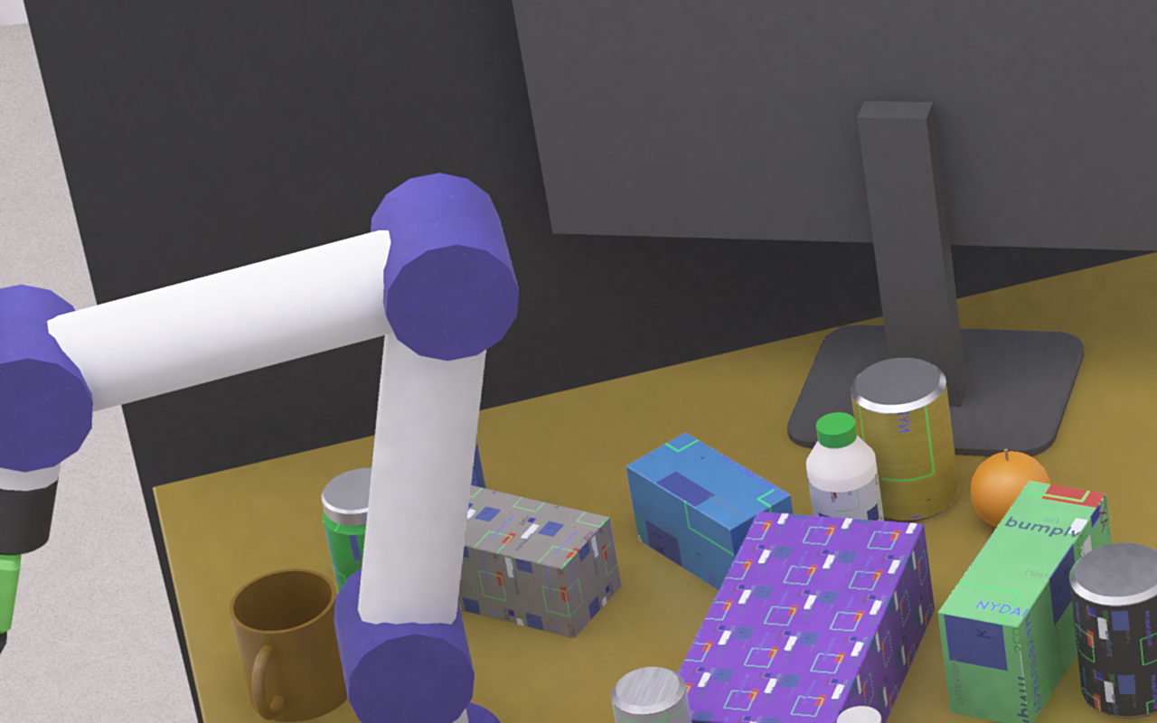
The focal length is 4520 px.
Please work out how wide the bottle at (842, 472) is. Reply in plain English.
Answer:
Approximately 0.2 ft.
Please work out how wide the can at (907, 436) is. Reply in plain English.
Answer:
Approximately 0.2 ft.
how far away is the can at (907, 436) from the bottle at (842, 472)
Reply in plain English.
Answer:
My estimate is 0.2 ft.
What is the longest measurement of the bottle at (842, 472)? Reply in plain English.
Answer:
close to 0.3 ft
